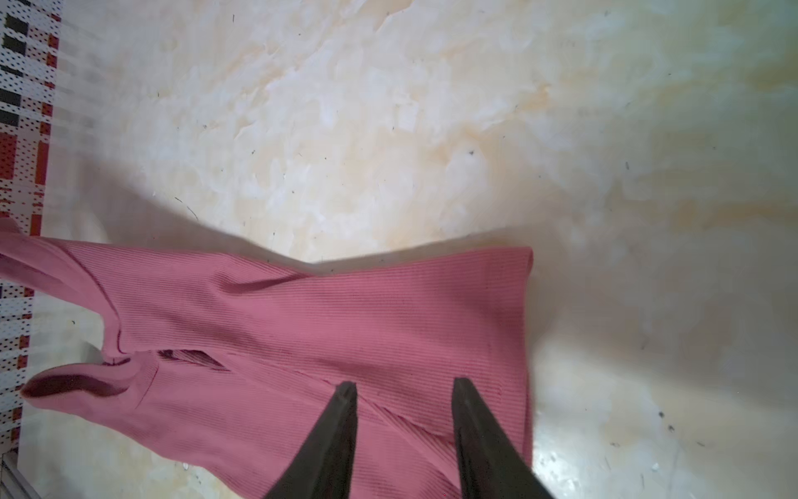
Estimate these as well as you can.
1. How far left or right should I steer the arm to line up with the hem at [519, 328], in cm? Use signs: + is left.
-5.9
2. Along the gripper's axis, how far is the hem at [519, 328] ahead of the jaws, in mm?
43
